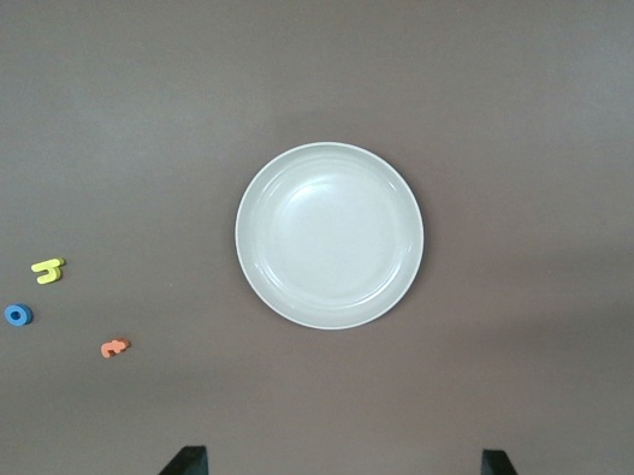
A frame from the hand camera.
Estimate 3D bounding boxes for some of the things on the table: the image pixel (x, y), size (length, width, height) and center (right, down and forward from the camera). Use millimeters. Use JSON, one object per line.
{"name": "white plate", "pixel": [330, 236], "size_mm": [193, 193, 19], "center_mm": [15, 2, 510]}

